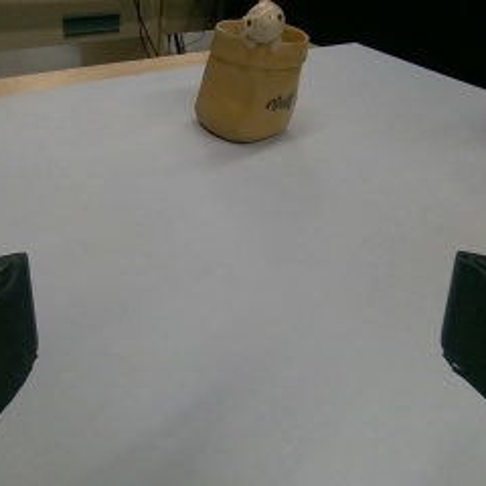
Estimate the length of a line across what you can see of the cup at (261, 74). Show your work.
True size: about 7.3 cm
Edges: (208, 60), (299, 84)
Size in the image = sqrt((299 - 208)^2 + (84 - 60)^2) = 94 px
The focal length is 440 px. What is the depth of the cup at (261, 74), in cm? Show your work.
Distance = focal length * true size / size in the image = 440 * 7.3 / 94 = 34.2 cm
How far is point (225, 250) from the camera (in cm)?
25.1
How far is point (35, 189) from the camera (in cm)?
27.7
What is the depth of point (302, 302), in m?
0.225
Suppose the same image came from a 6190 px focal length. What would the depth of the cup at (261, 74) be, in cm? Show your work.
Distance = focal length * true size / size in the image = 6190 * 7.3 / 94 = 480.7 cm
